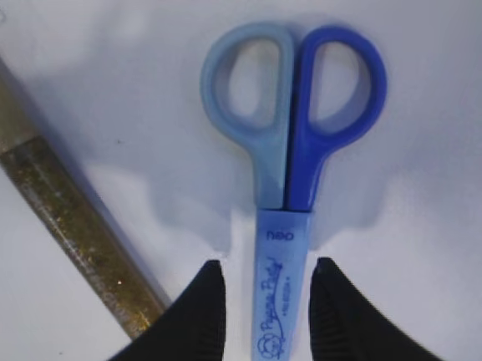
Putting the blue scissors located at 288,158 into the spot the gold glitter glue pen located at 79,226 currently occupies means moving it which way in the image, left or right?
Left.

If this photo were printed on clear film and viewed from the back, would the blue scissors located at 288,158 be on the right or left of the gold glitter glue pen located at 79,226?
Left.

